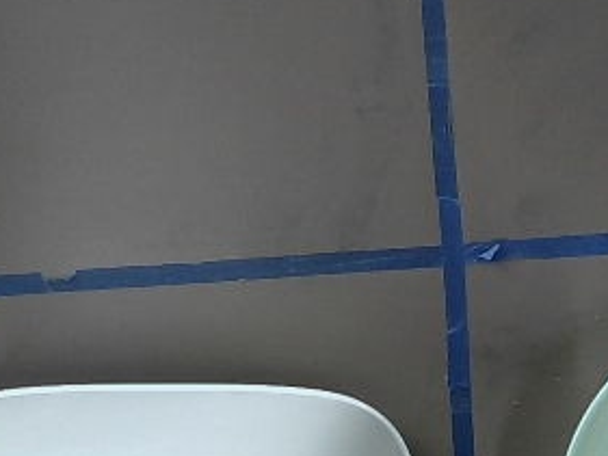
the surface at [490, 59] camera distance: 0.443 meters
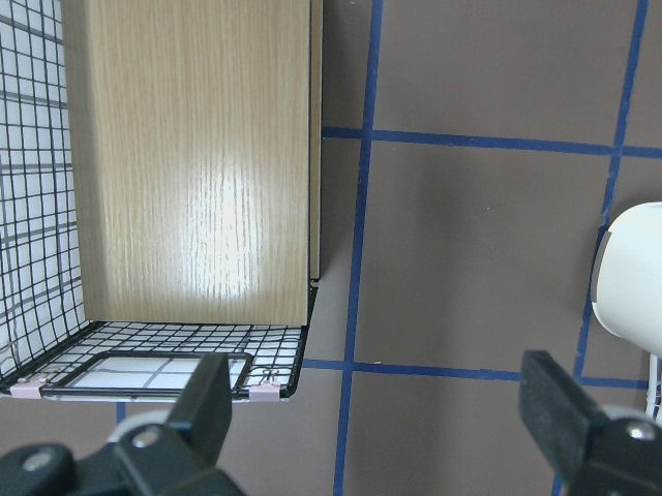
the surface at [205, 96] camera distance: 0.383 meters
